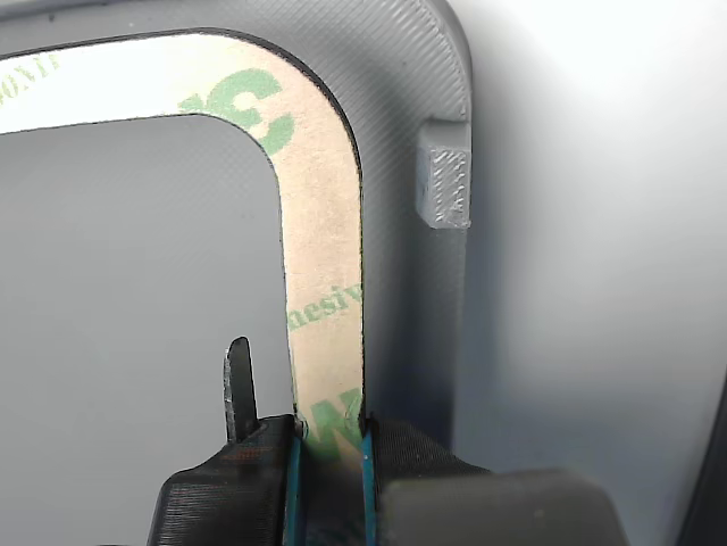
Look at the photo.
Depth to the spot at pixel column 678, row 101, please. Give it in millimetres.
170 millimetres
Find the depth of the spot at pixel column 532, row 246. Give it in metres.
0.188 metres
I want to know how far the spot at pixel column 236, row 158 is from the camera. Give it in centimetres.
13.8 centimetres
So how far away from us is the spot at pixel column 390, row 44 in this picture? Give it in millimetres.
123 millimetres
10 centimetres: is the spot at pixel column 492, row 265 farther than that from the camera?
yes
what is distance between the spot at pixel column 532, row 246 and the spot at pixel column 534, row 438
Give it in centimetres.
5.7 centimetres
